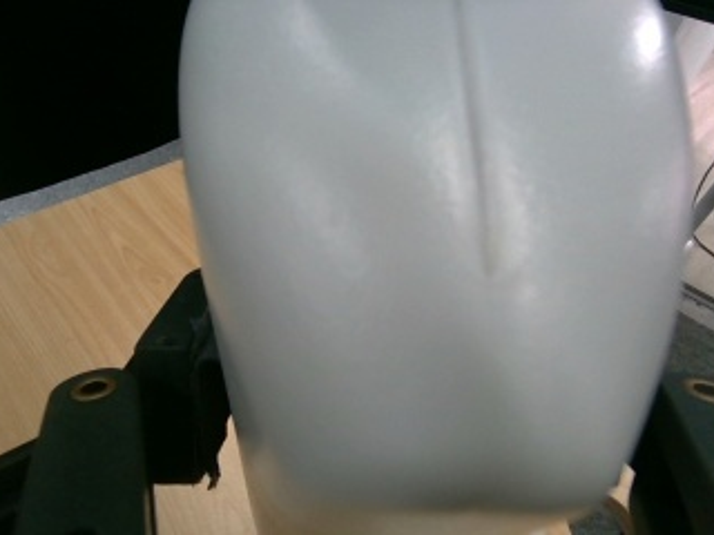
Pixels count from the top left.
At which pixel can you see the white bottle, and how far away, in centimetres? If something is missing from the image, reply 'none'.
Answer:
(442, 257), 5 cm
